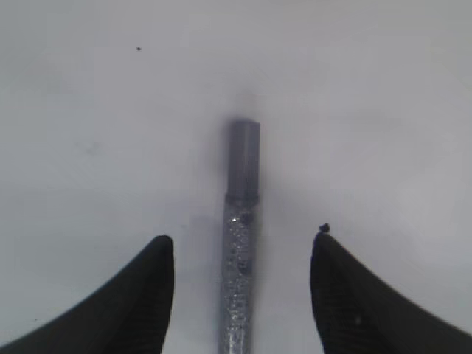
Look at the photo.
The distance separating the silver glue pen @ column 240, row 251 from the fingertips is 0.8 in.
